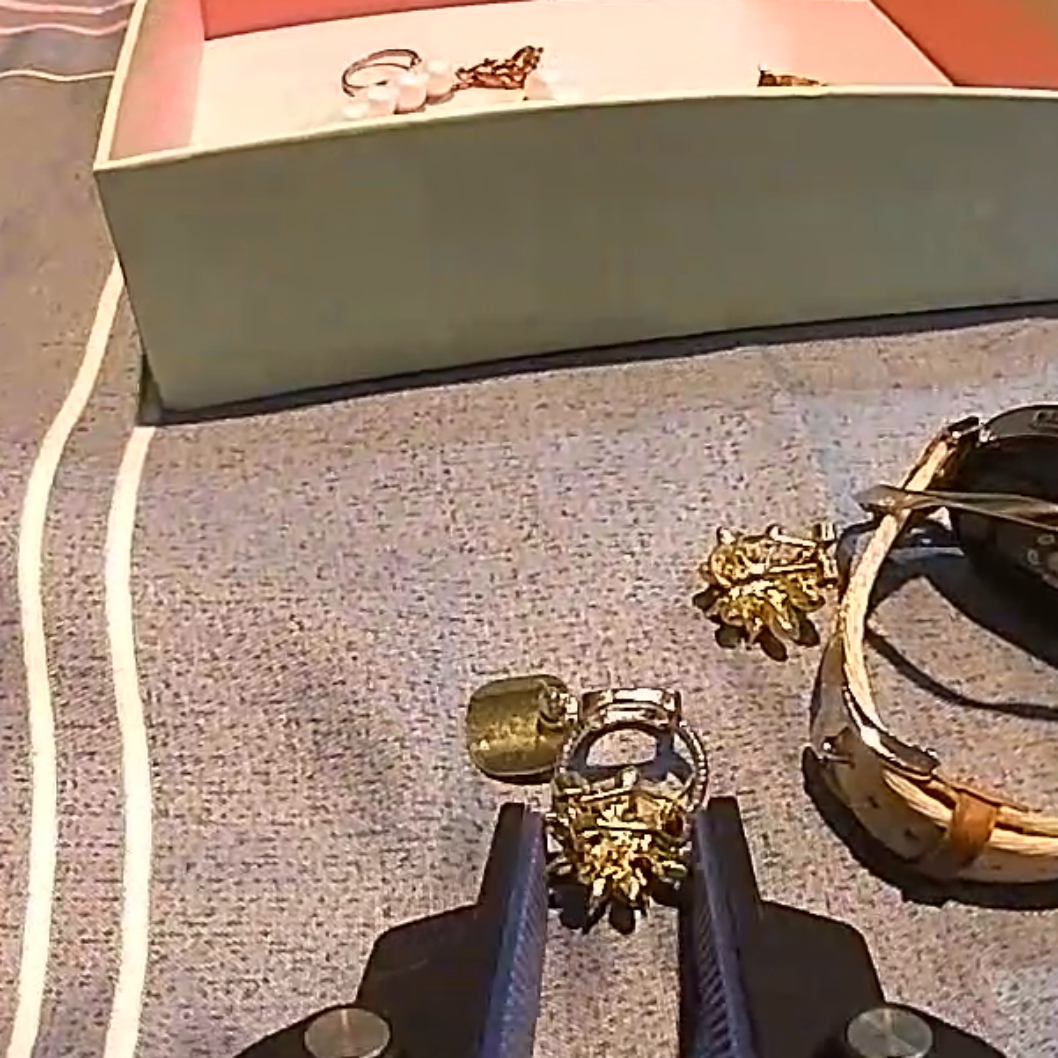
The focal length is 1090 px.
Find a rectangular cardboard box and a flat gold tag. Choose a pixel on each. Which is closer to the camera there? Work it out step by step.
Rectangular cardboard box: at (629, 252), depth ~ 16.6 cm
Flat gold tag: at (518, 727), depth ~ 13.2 cm
Comparison: 13.2 < 16.6
Closer to the camera: flat gold tag
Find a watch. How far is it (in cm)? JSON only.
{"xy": [1051, 639], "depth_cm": 15.0}
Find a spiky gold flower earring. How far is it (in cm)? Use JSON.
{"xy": [620, 845], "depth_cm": 12.0}
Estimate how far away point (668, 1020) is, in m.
0.111
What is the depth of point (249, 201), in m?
0.140
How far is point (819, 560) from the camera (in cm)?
15.0
